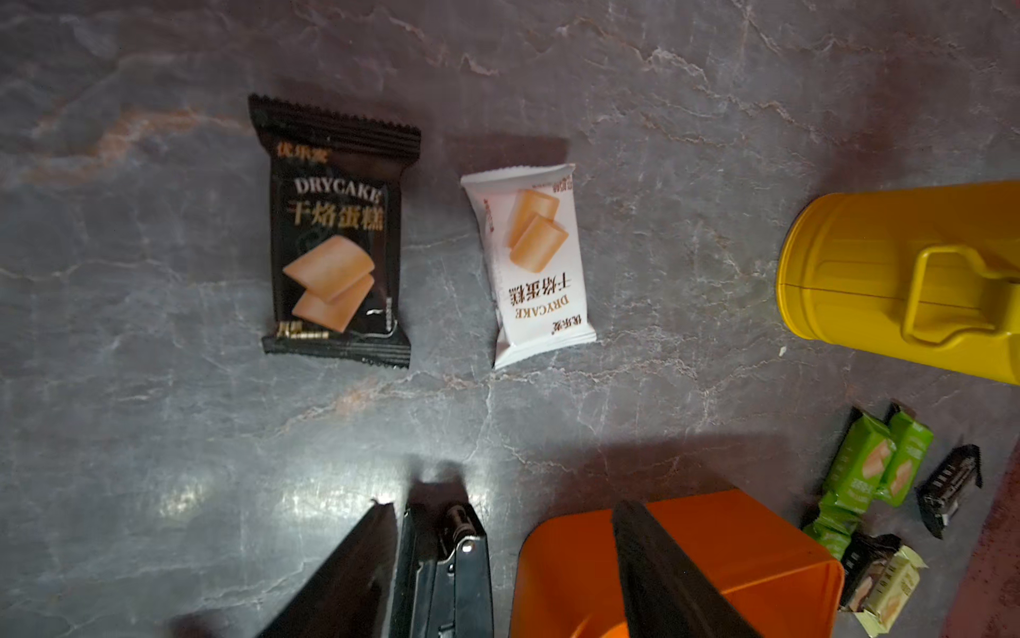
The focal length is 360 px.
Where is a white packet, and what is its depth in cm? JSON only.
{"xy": [522, 198], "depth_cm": 15.0}
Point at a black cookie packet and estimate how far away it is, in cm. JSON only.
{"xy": [869, 552], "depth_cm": 30.5}
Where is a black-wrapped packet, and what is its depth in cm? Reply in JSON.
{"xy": [338, 158], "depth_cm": 12.3}
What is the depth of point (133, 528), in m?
0.135
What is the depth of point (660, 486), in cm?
22.9
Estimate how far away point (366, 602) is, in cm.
7.8
